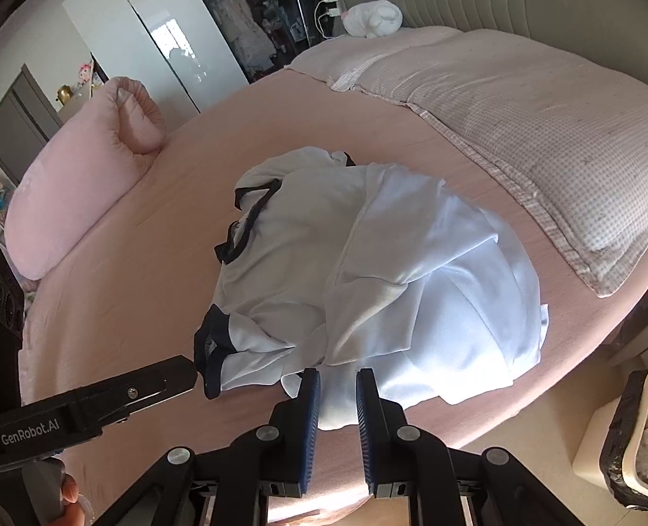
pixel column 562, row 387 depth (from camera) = 424 mm
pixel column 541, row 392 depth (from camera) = 152 mm
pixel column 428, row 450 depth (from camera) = 63 mm
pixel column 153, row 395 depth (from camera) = 101 mm
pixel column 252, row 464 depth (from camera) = 60 mm
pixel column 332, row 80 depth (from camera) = 652 mm
